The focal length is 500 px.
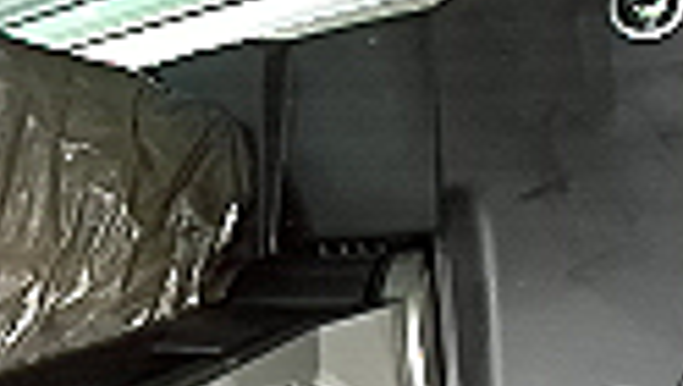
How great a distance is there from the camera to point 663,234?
356mm

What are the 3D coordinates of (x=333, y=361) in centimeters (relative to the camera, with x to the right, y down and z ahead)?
(-0.4, 9.2, 27.6)

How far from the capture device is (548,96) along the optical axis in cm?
39.8

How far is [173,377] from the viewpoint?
0.731 feet

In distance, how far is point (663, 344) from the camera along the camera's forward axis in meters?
0.350

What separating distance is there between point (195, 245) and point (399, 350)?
0.173 meters

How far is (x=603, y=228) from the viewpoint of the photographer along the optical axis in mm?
373

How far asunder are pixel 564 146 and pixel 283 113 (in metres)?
0.281

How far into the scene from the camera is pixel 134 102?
0.371 meters

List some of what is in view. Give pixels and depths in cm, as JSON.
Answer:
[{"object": "bag", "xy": [52, 195], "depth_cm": 31.6}]

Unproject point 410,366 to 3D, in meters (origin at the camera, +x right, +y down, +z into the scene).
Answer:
(0.050, 0.124, 0.356)

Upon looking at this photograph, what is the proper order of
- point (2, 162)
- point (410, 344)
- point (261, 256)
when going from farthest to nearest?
point (261, 256), point (410, 344), point (2, 162)

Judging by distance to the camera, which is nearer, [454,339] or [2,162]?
[2,162]

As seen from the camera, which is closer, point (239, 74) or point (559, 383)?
point (559, 383)

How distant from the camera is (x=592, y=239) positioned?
0.375 m

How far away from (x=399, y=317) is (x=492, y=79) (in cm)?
21.6

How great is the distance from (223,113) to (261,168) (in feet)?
0.208

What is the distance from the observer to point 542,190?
392 millimetres
